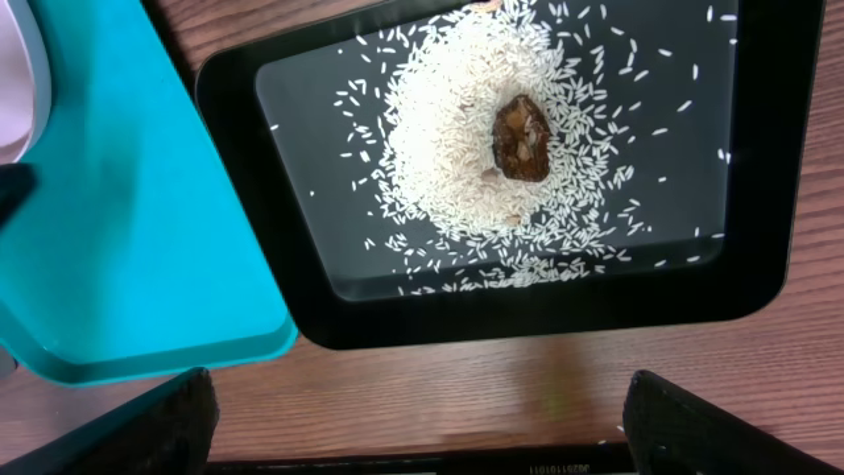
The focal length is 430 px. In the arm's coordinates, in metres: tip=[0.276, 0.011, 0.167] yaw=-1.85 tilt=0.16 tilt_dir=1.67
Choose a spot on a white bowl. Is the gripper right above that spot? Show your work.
White bowl: pixel (24, 66)
Spot straight below the gripper: (465, 159)
Gap right in the image ≈ -0.265 m
Gap up in the image ≈ 0.045 m
Image right, in the arm's axes = (cos(yaw), sin(yaw)) = (cos(-1.85), sin(-1.85)) = (-0.276, -0.961)
Image up, in the arm's axes = (-sin(yaw), cos(yaw)) = (0.961, -0.276)
Move = gap right × image right + gap up × image up = -0.265 × (-0.276, -0.961) + 0.045 × (0.961, -0.276) = (0.116, 0.242) m
Goal = tip + move = (0.276, 0.011) + (0.116, 0.242) = (0.392, 0.253) m
Distance to move = √(0.116² + 0.242²) = 0.268 m
Lined up (within 0.02 m)? 0.268 ≥ 0.02, so no
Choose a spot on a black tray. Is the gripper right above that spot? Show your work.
Black tray: pixel (719, 289)
Spot straight below the gripper: (465, 159)
Gap right in the image ≈ 0.148 m
Gap up in the image ≈ -0.064 m
Image right, in the arm's axes = (cos(yaw), sin(yaw)) = (cos(-1.85), sin(-1.85)) = (-0.276, -0.961)
Image up, in the arm's axes = (-sin(yaw), cos(yaw)) = (0.961, -0.276)
Move = gap right × image right + gap up × image up = 0.148 × (-0.276, -0.961) + (-0.064) × (0.961, -0.276) = (-0.102, -0.125) m
Goal = tip + move = (0.276, 0.011) + (-0.102, -0.125) = (0.174, -0.114) m
Distance to move = √((-0.102)² + (-0.125)²) = 0.161 m
Lined up (within 0.02 m)? 0.161 ≥ 0.02, so no
